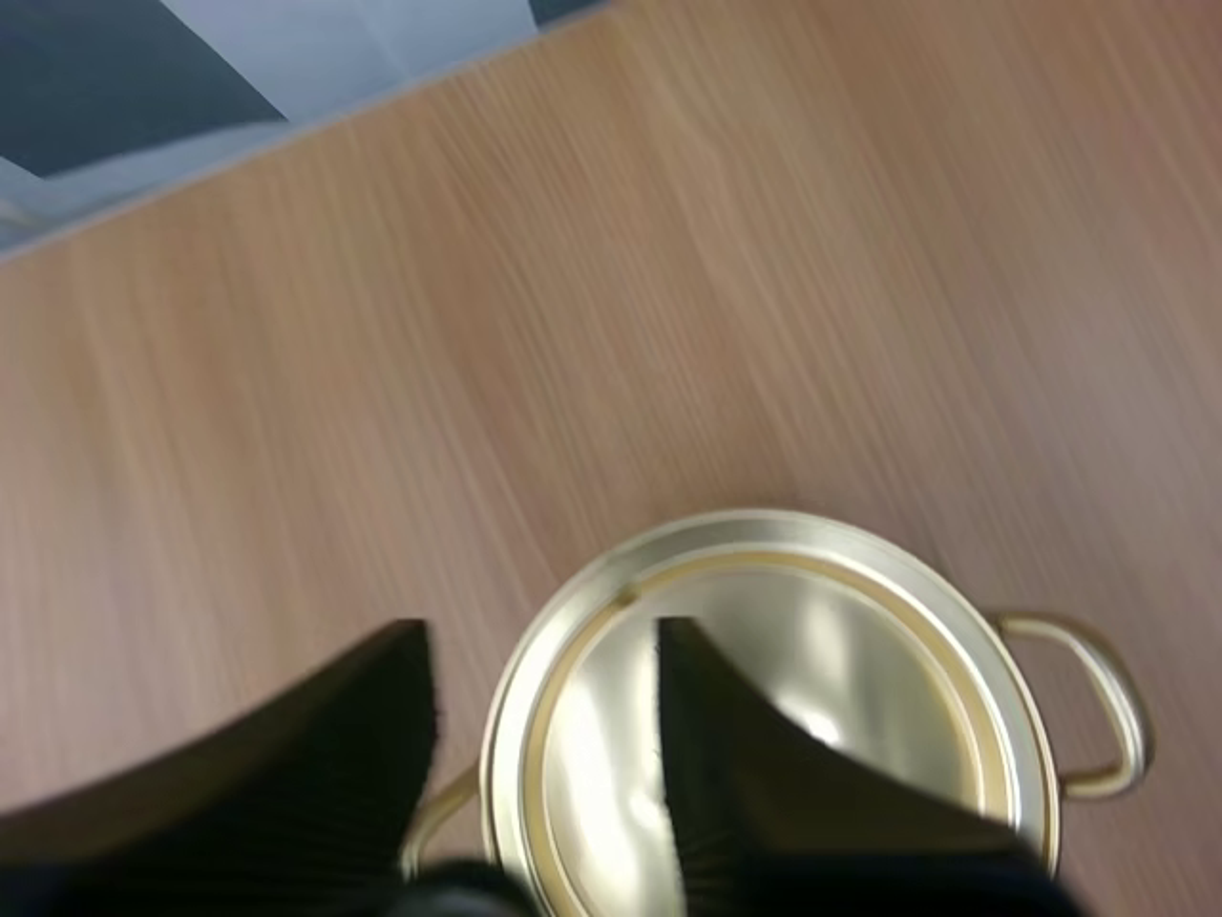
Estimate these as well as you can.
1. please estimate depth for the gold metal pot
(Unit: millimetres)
Approximately 239 mm.
